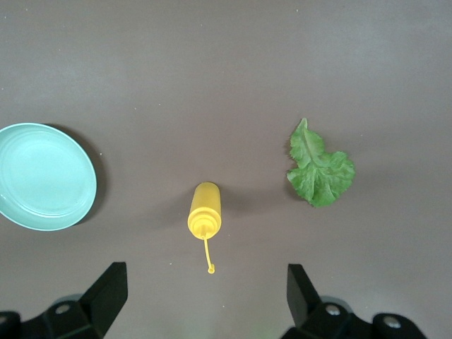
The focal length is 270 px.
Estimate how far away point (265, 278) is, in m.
0.577
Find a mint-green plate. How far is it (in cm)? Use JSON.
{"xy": [42, 176], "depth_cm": 49.7}
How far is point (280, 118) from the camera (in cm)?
49.2
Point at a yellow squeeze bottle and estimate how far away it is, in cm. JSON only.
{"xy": [205, 210], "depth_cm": 38.3}
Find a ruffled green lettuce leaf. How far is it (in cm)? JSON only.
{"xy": [321, 169], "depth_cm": 50.9}
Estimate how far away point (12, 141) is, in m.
0.474
